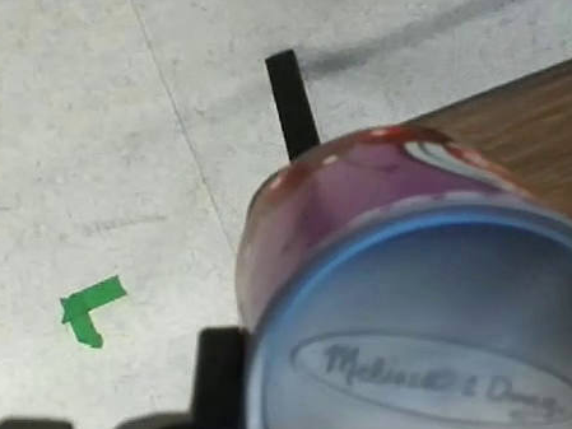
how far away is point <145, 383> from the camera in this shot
Looks like 39.9in.
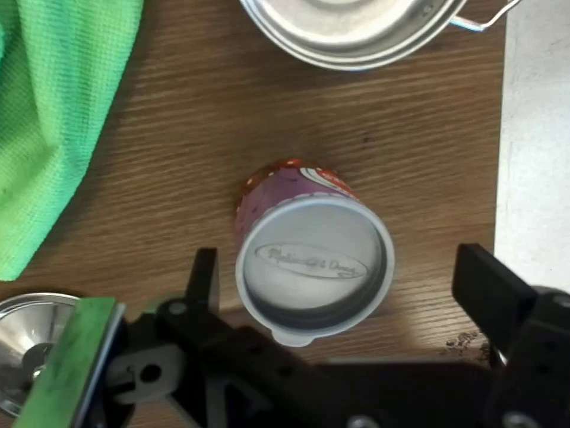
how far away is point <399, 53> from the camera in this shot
Looks like 7.7in.
